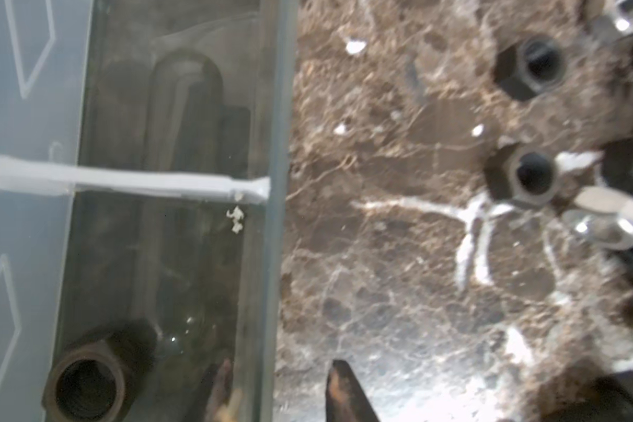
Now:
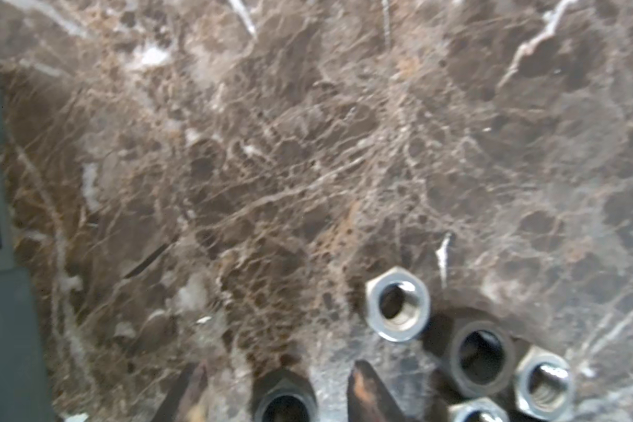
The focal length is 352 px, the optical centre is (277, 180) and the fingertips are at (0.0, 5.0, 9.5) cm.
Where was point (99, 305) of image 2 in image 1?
out of view
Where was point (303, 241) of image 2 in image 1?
out of view
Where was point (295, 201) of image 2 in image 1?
out of view
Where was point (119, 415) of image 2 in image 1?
[390, 51]
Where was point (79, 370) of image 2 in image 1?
[361, 9]
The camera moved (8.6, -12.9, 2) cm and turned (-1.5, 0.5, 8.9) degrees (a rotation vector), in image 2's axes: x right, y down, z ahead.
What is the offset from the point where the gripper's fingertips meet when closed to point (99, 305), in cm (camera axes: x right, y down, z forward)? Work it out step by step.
Match in image 1: out of view, so can't triangulate
Depth by eye ≈ 11.8 cm
Right of the camera ≈ -6.0 cm
Down from the camera ≈ 3.9 cm
Offset = (right, down, depth) - fingertips = (-6.0, 3.9, 11.8) - (0.0, 5.0, 9.5) = (-6.0, -1.1, 2.3) cm
Between the fingers? no
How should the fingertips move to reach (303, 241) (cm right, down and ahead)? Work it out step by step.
Match in image 1: out of view, so can't triangulate
Depth by eye ≈ 12.6 cm
Right of the camera ≈ 0.9 cm
Down from the camera ≈ 2.0 cm
Offset = (right, down, depth) - fingertips = (0.9, 2.0, 12.6) - (0.0, 5.0, 9.5) = (0.9, -3.0, 3.1) cm
Between the fingers? no
